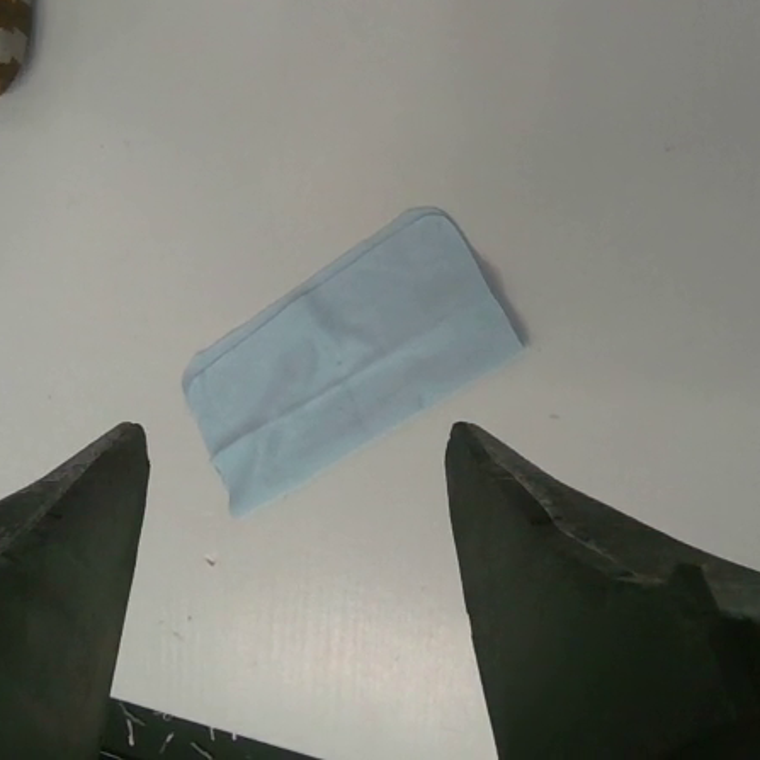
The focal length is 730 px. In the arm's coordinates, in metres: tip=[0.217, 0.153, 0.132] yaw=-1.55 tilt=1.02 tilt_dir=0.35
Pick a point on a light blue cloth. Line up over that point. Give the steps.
Light blue cloth: pixel (390, 330)
Spot straight below the gripper: (461, 414)
Offset right in the image ≈ -0.027 m
Offset up in the image ≈ 0.032 m
Image right, in the arm's axes = (cos(yaw), sin(yaw)) = (cos(-1.55), sin(-1.55)) = (0.021, -1.000)
Image up, in the arm's axes = (-sin(yaw), cos(yaw)) = (1.000, 0.021)
Move = offset right · image right + offset up · image up = -0.027 · (0.021, -1.000) + 0.032 · (1.000, 0.021) = (0.031, 0.028) m
Target = tip + move = (0.217, 0.153) + (0.031, 0.028) = (0.248, 0.181) m
Distance to move = √(0.031² + 0.028²) = 0.042 m
Lined up already (within 0.02 m)? 0.042 ≥ 0.02, so no
